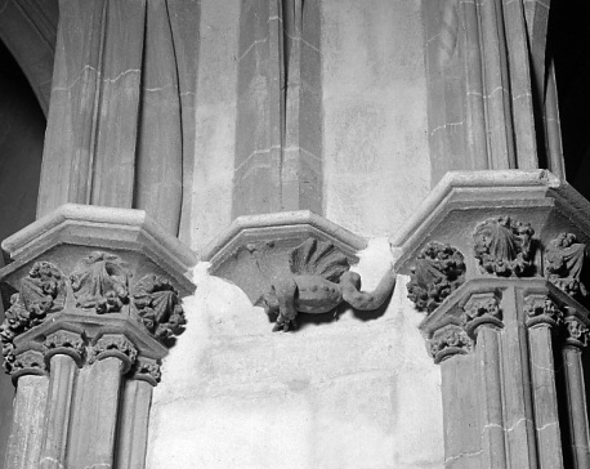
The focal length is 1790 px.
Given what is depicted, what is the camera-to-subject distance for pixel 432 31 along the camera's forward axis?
23.0ft

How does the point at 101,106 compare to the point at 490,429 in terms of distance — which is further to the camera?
the point at 101,106

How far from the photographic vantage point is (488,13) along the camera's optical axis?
22.3 ft

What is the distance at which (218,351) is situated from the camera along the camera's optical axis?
6.37 m

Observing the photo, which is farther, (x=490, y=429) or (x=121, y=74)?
(x=121, y=74)

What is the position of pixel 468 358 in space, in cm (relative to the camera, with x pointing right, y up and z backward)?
(58, -42, -602)

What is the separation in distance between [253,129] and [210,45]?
57cm

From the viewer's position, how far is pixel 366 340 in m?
6.29

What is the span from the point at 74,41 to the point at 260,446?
6.22 ft

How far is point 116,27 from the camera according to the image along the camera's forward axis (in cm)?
703

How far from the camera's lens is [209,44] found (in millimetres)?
7176

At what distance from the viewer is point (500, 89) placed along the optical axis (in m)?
6.58

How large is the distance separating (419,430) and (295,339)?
23.6 inches

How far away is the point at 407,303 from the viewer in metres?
6.34

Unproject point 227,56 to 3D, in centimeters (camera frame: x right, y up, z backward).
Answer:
(-27, 71, -713)

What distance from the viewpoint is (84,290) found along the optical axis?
628cm

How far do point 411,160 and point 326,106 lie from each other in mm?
408

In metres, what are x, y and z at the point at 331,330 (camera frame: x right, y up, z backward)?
(0.13, -0.34, -6.34)

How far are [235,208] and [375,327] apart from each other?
756mm

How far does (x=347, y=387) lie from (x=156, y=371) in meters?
0.68
